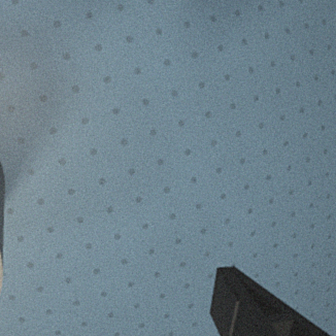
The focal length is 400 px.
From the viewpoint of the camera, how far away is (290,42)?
29.1 cm

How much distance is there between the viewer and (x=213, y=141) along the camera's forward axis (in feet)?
0.932

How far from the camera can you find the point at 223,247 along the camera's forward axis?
0.311 m

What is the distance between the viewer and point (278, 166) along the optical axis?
1.025ft

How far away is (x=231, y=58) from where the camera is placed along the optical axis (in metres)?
0.274

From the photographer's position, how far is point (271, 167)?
0.310 m

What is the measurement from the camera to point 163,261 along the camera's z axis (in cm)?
29.3

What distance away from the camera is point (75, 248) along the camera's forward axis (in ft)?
0.868
